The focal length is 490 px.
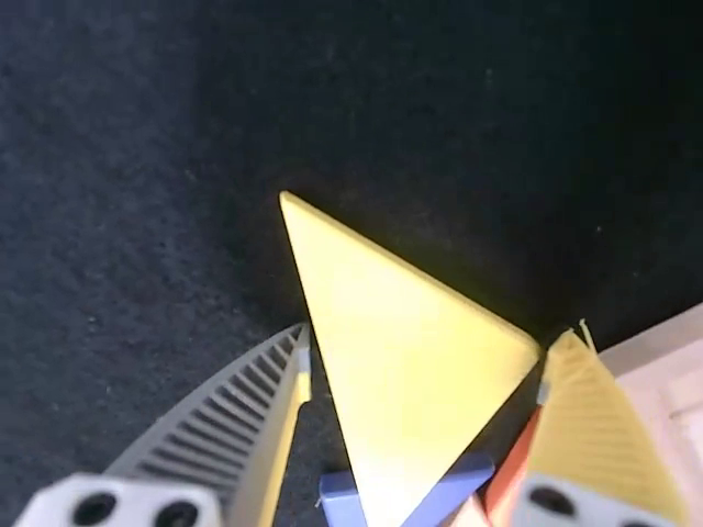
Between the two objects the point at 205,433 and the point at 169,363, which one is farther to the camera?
the point at 169,363

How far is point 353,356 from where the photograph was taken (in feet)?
0.397

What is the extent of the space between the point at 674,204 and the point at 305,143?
82mm

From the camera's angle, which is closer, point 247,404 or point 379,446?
point 247,404

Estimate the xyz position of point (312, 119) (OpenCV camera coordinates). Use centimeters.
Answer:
(-0.7, -2.8, 9.5)

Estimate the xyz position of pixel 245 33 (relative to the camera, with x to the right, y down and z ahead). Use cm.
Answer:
(-1.8, -4.0, 8.7)

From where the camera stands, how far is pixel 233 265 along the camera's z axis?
0.364ft

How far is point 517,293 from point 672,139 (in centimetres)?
4.5

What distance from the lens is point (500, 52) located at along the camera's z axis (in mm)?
91

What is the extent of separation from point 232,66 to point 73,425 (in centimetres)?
10.1

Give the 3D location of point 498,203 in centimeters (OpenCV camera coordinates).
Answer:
(3.2, -1.3, 10.8)

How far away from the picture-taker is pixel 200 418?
9.2 centimetres

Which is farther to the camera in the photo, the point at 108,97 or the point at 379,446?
the point at 379,446

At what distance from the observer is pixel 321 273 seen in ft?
0.371

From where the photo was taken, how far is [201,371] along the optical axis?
124 millimetres

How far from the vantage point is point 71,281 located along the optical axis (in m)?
0.109

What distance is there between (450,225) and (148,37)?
69mm

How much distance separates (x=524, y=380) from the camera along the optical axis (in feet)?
0.416

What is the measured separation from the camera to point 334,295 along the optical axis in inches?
4.50

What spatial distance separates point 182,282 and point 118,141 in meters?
0.033

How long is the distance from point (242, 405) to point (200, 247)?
3.5cm
